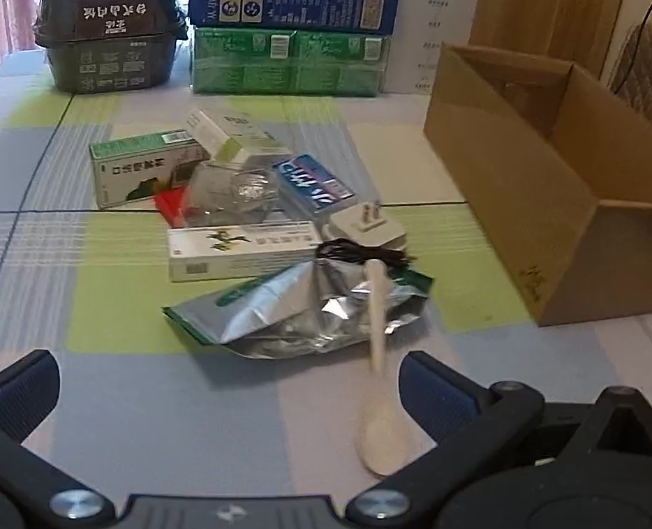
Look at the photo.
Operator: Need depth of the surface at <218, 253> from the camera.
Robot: ~39.7 centimeters.
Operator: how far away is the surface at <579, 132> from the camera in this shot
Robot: ~62.4 centimeters.
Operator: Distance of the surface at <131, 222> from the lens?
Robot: ~44.4 centimeters.
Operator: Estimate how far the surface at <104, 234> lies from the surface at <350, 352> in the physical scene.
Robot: ~23.4 centimeters.
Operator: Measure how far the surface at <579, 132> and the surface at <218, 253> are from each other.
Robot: ~50.9 centimeters.
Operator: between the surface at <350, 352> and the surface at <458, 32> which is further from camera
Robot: The surface at <458, 32>.
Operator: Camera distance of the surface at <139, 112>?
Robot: ~59.2 centimeters.
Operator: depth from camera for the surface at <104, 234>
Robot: ~42.5 centimeters.
